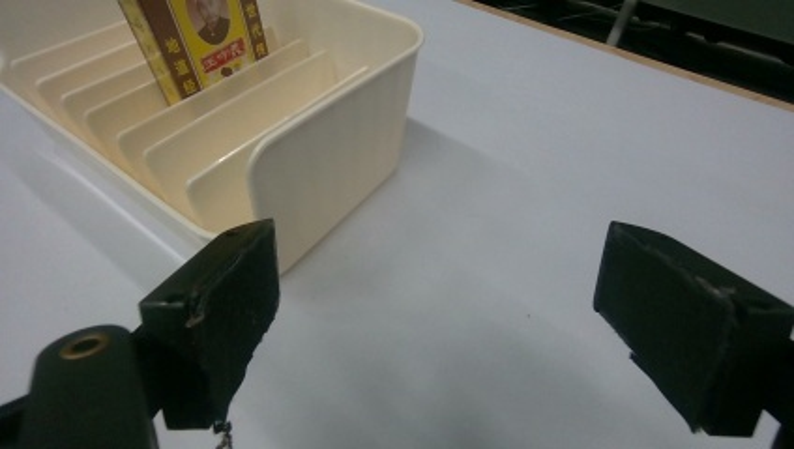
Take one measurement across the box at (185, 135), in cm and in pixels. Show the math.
Actual size: about 18.3 cm
Edges: (55, 135), (401, 135)
Apparent size = 401 - 55 = 346 px
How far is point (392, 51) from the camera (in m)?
0.223
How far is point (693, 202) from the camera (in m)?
0.262
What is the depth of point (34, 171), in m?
0.263
